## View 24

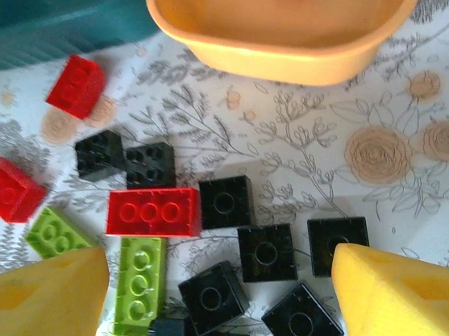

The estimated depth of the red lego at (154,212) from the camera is 21 cm.
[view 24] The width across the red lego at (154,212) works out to 3 cm.
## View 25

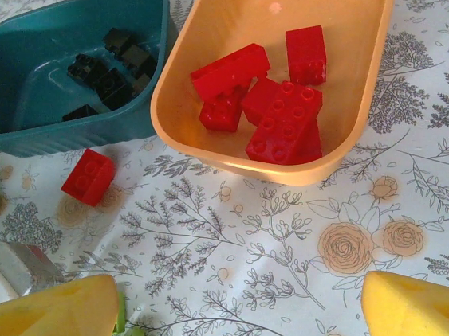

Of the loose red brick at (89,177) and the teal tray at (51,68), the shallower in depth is the loose red brick.
